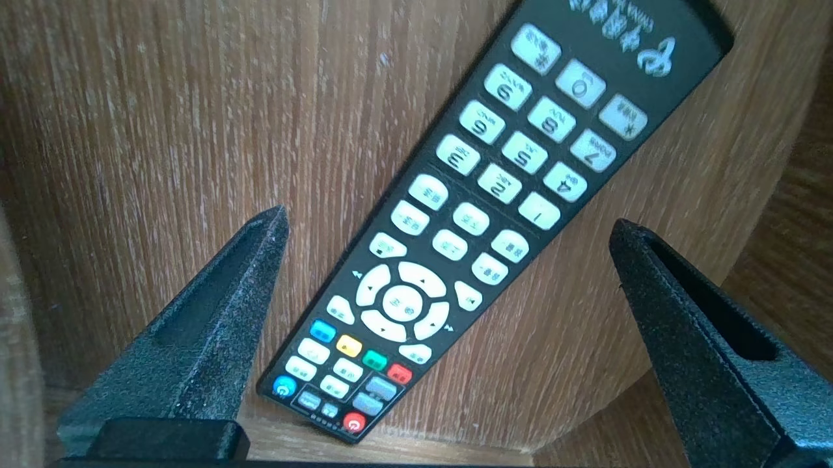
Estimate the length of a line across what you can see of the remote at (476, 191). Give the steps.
Physical size ≈ 4.7 cm
Opposite edges: (421, 140), (539, 251)
Size in the image = sqrt((539 - 421)^2 + (251 - 140)^2) = 162 px
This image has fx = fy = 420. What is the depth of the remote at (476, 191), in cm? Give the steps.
Distance = focal length * physical size / size in the image = 420 * 4.7 / 162 = 12.2 cm
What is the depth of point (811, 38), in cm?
11.7
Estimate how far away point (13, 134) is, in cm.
14.2
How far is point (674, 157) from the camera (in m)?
0.133
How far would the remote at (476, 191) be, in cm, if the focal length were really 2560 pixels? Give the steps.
Distance = focal length * physical size / size in the image = 2560 * 4.7 / 162 = 74.3 cm
